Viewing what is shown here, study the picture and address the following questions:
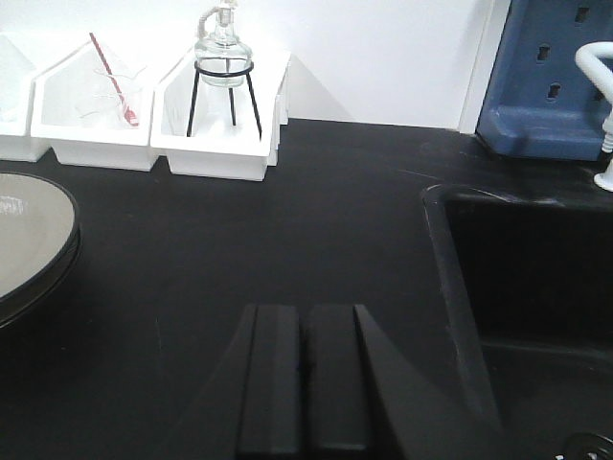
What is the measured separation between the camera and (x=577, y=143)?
27.11 inches

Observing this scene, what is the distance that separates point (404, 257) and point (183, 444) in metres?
0.484

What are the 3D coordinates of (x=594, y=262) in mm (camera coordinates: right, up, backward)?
(409, -67, -680)

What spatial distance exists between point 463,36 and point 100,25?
1.852 feet

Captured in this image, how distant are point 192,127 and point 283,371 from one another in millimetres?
635

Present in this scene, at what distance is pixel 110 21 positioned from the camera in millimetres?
753

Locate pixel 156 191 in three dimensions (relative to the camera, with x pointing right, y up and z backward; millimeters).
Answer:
(-195, 31, -622)

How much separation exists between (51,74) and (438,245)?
21.57 inches

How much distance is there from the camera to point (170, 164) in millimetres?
647

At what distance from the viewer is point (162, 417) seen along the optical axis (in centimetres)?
36.3

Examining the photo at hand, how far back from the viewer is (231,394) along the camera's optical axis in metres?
0.085

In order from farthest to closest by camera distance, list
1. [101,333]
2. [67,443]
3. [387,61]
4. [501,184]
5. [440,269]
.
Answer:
[387,61] → [501,184] → [440,269] → [101,333] → [67,443]

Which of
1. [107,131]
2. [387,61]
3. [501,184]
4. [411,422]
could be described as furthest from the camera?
[387,61]

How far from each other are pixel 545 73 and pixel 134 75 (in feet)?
2.078

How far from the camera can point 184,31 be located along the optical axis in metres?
0.753

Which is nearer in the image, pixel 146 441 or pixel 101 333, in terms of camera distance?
pixel 146 441

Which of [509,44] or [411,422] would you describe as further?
[509,44]

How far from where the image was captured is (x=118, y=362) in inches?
15.93

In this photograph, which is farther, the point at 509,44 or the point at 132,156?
the point at 509,44

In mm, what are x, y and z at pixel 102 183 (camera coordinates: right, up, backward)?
(-268, 42, -632)

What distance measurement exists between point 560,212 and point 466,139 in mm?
197

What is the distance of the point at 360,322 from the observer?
4.26 inches

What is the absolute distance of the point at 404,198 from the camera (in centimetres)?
63.3
